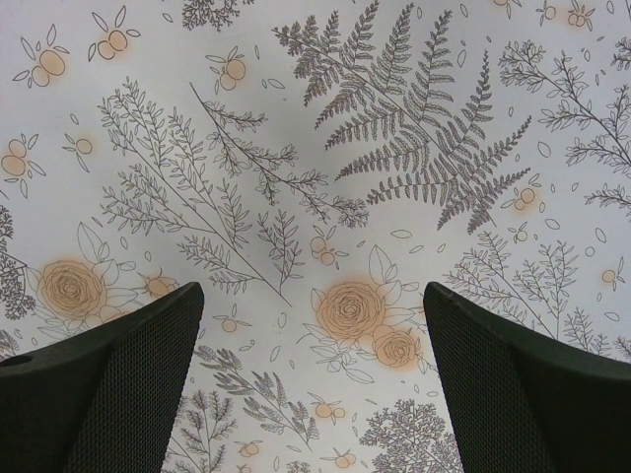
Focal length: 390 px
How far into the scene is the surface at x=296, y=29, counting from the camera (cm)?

about 19.6 centimeters

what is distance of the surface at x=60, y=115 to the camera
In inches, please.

about 8.1 inches

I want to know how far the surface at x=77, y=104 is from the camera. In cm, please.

about 20.4 centimeters

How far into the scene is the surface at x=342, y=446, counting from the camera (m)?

about 0.274 meters

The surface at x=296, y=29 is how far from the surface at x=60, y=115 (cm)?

about 13.4 centimeters

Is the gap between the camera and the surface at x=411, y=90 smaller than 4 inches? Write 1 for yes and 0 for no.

0

